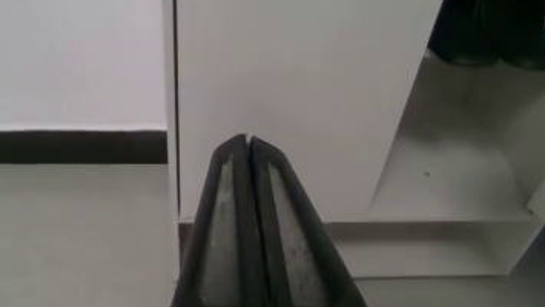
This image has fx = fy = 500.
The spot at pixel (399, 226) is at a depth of 77.5 cm.
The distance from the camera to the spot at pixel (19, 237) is 71.8 cm.
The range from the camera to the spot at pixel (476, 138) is 80.4 cm.
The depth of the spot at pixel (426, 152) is 76.9 cm.
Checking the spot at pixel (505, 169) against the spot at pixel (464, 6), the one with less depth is the spot at pixel (464, 6).
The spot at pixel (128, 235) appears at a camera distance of 74.7 cm.
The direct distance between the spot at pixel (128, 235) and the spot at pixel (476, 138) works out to 54.6 cm.
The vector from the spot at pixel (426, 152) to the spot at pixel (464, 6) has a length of 22.1 cm.
